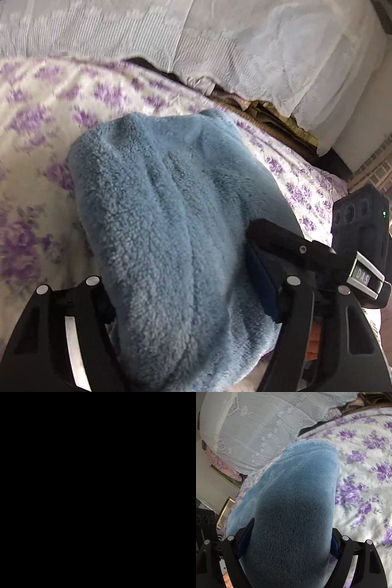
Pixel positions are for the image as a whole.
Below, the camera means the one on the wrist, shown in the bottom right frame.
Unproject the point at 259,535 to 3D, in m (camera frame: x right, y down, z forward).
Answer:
(-0.029, 0.039, 0.070)

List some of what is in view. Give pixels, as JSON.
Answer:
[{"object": "purple-flowered bedspread", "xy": [371, 482]}]

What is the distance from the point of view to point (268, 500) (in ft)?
0.29

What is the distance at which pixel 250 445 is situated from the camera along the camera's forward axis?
0.62 meters

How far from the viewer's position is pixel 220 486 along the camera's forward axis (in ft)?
4.16

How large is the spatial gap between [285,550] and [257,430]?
0.68 meters

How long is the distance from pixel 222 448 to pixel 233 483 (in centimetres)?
96.9

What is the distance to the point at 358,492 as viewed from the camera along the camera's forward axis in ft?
0.39

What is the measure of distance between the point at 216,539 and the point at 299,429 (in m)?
0.60

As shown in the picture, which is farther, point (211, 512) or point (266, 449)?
point (266, 449)

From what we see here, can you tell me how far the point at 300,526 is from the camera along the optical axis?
69mm

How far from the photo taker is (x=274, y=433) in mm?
512

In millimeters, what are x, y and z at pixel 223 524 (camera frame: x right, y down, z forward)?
(-754, 366, 729)

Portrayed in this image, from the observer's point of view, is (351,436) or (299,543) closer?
(299,543)

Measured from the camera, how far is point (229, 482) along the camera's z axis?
4.636 ft

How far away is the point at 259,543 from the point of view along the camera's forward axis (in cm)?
6.6

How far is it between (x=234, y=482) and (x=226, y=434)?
3.781 feet

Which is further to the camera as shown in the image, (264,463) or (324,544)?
(264,463)
